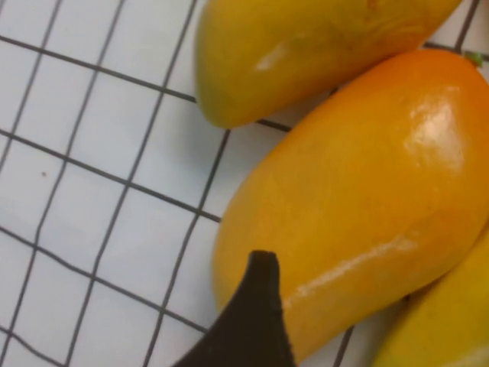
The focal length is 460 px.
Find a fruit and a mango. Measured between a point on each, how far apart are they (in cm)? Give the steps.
Fruit: pixel (369, 200), depth: about 14.0 cm
Mango: pixel (440, 332), depth: about 15.0 cm
Difference across the image: about 5.0 cm
Depth difference = 15.0 - 14.0 = 1.0 cm
Straight-line distance = sqrt(difference across the image^2 + depth difference^2) = sqrt(5.0^2 + 1.0^2) = 5.1 cm
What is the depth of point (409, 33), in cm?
14.8
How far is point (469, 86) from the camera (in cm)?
14.1
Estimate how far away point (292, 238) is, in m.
0.147
